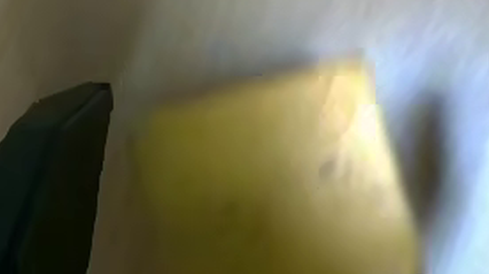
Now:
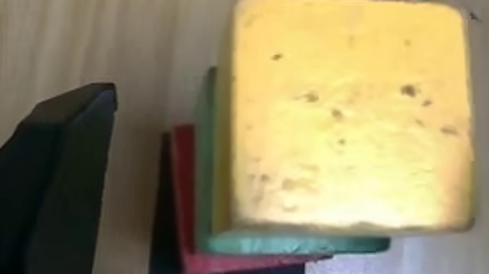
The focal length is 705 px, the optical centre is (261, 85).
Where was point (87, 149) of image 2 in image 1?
on the gripper
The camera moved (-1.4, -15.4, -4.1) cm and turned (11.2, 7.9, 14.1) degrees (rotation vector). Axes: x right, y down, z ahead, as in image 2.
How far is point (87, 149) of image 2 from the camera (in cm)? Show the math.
Match in image 1: it moves with the camera, so can't triangulate
Estimated depth ≈ 10.7 cm
